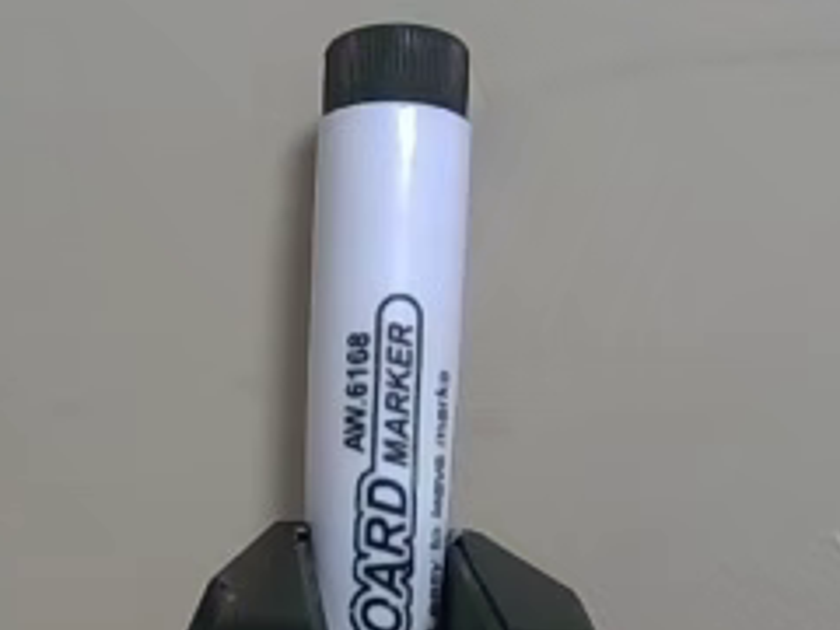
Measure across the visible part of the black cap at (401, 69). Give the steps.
Real size ≈ 1.3 cm
Edges: (328, 66), (468, 73)
Size in pixels = √((468 − 328)² + (73 − 66)²) = 140 px
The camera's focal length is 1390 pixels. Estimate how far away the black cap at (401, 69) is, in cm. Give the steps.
Distance = focal length × real size ÷ size in pixels = 1390 × 1.3 ÷ 140 = 12.9 cm
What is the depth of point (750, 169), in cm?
13.0
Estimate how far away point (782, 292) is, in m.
0.13
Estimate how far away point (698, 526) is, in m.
0.13
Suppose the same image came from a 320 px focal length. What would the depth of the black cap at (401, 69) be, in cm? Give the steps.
Distance = focal length × real size ÷ size in pixels = 320 × 1.3 ÷ 140 = 3.0 cm
